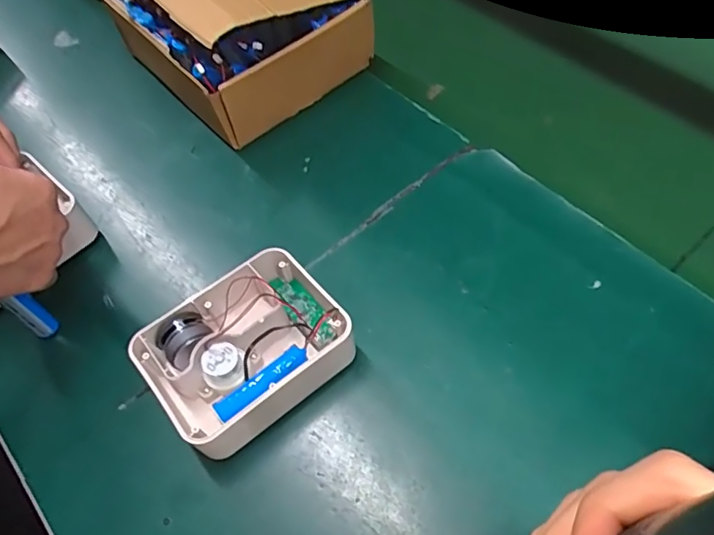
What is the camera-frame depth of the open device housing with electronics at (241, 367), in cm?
36.9
